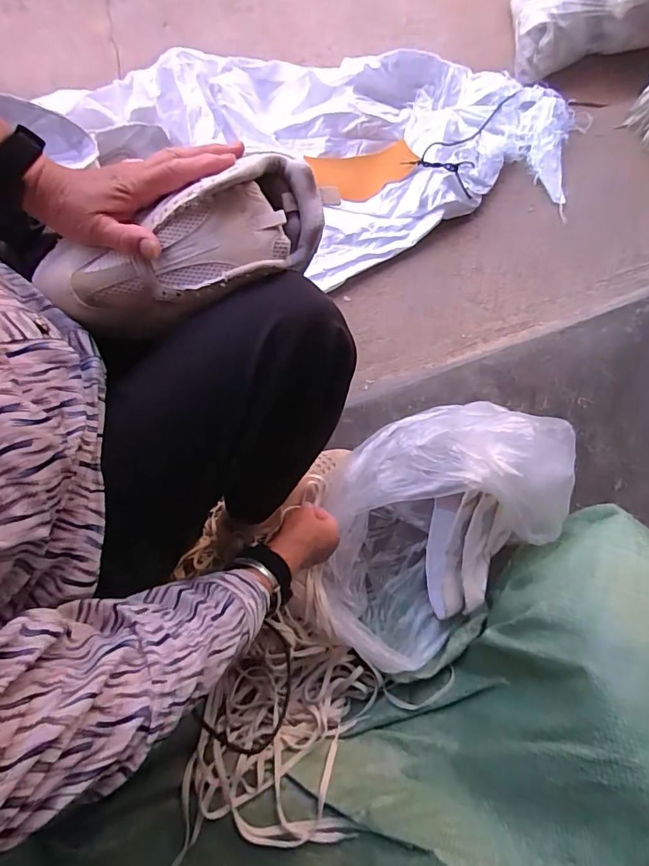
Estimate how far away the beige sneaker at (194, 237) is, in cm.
38.8
